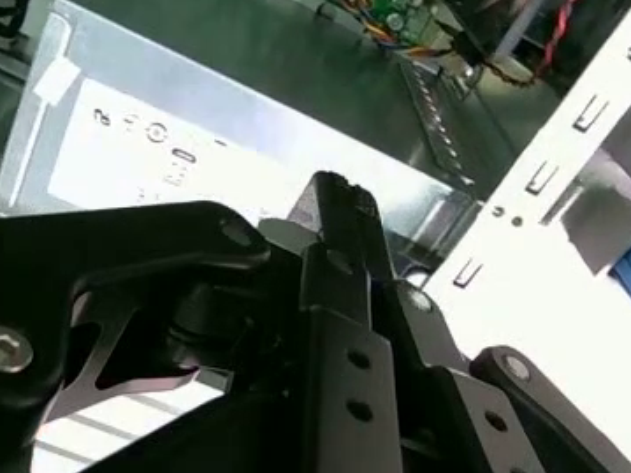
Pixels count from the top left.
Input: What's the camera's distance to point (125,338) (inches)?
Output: It's 4.2 in away.
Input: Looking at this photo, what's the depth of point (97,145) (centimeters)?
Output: Maybe 21.4 cm.
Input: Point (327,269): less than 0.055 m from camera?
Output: No.
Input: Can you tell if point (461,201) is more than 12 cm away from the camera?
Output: Yes.
